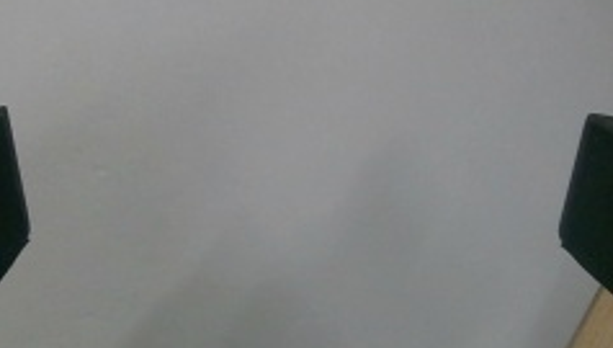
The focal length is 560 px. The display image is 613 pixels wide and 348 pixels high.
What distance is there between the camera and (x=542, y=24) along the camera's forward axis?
0.198 metres

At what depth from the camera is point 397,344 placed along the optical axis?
0.461 ft

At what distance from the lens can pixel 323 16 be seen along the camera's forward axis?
0.629 ft

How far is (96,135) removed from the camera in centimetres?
16.1

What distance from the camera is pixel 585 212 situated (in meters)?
0.090

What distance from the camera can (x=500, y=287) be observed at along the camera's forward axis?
15.0cm

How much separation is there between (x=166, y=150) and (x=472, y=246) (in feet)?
0.292

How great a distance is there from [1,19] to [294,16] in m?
0.101

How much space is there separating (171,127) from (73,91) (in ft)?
0.113

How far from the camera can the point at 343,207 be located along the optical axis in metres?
0.157

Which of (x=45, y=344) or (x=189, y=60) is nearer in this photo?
(x=45, y=344)

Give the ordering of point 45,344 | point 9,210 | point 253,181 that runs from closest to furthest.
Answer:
point 9,210 → point 45,344 → point 253,181

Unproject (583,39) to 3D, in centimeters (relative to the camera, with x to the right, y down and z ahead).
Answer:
(9.3, -4.6, 19.6)

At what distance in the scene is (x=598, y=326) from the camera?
148 mm

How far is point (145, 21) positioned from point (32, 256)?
0.087 meters

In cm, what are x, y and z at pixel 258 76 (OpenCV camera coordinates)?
(-1.6, -3.1, 17.7)

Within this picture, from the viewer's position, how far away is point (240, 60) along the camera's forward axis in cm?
17.9

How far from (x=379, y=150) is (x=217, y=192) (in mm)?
49

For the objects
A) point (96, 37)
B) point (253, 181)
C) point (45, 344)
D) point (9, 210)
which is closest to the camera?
point (9, 210)

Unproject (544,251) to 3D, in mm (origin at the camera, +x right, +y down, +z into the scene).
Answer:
(63, 20, 156)

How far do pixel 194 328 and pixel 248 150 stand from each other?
53 mm

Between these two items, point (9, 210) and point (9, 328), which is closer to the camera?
point (9, 210)
